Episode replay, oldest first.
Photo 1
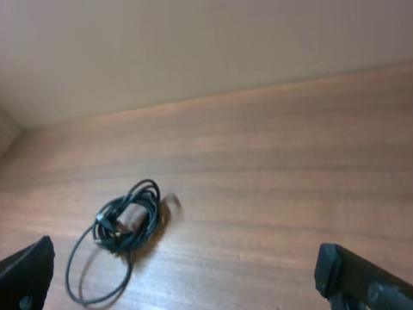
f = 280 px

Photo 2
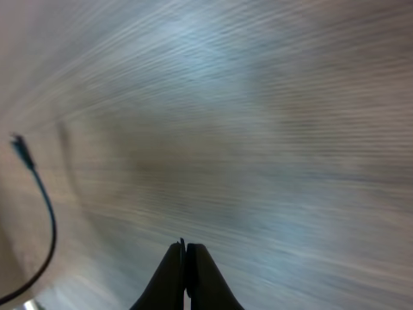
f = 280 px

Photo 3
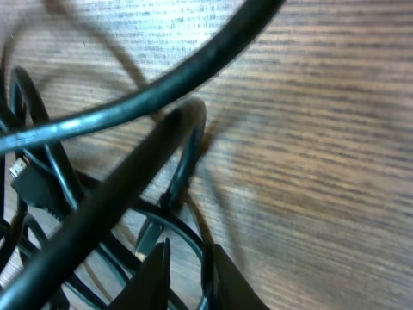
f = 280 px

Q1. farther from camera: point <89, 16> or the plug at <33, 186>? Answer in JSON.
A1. {"value": "plug at <33, 186>"}

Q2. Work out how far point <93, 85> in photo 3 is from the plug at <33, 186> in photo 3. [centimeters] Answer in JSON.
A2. {"value_cm": 6.4}

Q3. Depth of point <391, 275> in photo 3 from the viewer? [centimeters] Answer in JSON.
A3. {"value_cm": 9.3}

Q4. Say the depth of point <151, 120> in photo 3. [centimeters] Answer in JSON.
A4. {"value_cm": 11.2}

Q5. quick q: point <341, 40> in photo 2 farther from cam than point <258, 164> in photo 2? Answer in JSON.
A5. {"value": false}

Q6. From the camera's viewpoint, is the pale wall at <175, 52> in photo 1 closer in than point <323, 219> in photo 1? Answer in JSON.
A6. {"value": false}

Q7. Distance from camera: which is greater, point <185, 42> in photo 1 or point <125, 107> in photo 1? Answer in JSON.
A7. {"value": "point <125, 107> in photo 1"}

